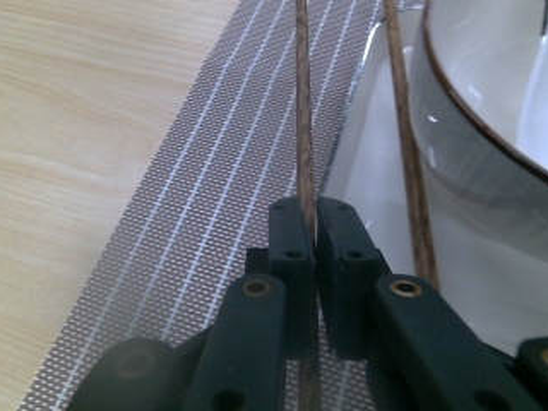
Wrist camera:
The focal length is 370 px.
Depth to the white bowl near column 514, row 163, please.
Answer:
Looks like 3.1 in.
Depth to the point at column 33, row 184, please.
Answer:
Looks like 6.6 in.
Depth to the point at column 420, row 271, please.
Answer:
Looks like 5.2 in.
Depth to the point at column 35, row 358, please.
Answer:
Looks like 5.2 in.
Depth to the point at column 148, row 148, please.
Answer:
Looks like 6.7 in.
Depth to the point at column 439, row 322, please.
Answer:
Looks like 2.4 in.
